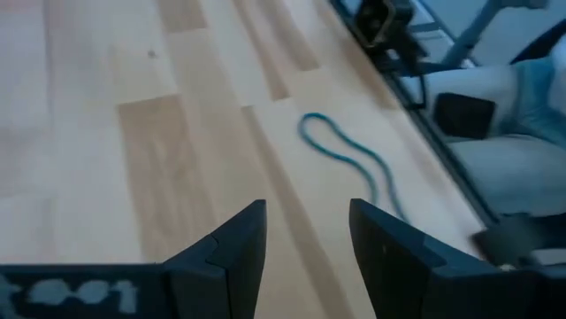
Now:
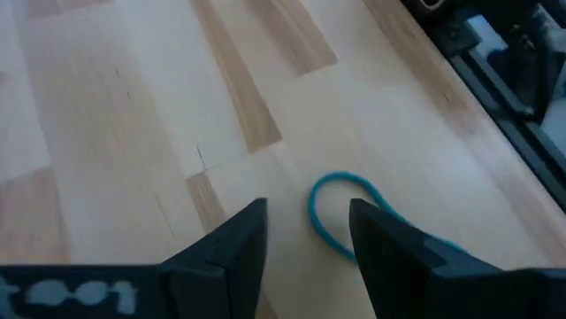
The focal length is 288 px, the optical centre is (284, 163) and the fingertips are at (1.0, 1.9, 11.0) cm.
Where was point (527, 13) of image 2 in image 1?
[414, 59]
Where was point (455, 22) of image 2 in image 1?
[385, 56]
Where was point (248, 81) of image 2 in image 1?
[274, 70]
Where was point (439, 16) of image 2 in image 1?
[376, 51]
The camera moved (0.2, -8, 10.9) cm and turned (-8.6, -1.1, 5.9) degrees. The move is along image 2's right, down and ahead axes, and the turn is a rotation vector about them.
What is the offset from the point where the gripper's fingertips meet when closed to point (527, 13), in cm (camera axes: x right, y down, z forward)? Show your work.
In image 1: (414, 59)
Lens distortion: small
With the camera's turn undone = (414, 59) rotated by (8.6, 1.1, -5.9) degrees = (416, -9)
Shift in x = 416 - 527 = -111 px
Pixels from centre = 416 - 284 = 132 px
Depth = (focal length · move right - pixels from centre · move ahead) / shift = (288 · 0.2 - 132 · 10.9) / (-111) = (57.6 - 1438.8) / (-111) = -1381.2 / (-111) = 12.4 cm
Right of the camera = (x - centre x) · depth / focal length = (527 - 284) · 12.4 / 288 = 10.5 cm
Down from the camera = (y - centre y) · depth / focal length = (13 - 163) · 12.4 / 288 = -6.5 cm
From the fingertips = (right, down, depth) - fingertips = (10.5, -6.5, 12.4) - (1.0, 1.9, 11.0) = (9.5, -8.4, 1.4) cm
Between the fingers? no
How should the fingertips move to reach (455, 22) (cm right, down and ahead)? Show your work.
In image 1: (385, 56)
Lens distortion: small
With the camera's turn undone = (385, 56) rotated by (8.6, 1.1, -5.9) degrees = (384, -9)
Shift in x = 384 - 455 = -71 px
Pixels from centre = 384 - 284 = 100 px
Depth = (focal length · move right - pixels from centre · move ahead) / shift = (288 · 0.2 - 100 · 10.9) / (-71) = (57.6 - 1090) / (-71) = -1032.4 / (-71) = 14.5 cm
Right of the camera = (x - centre x) · depth / focal length = (455 - 284) · 14.5 / 288 = 8.6 cm
Down from the camera = (y - centre y) · depth / focal length = (22 - 163) · 14.5 / 288 = -7.1 cm
From the fingertips = (right, down, depth) - fingertips = (8.6, -7.1, 14.5) - (1.0, 1.9, 11.0) = (7.6, -9.0, 3.5) cm
Between the fingers? no
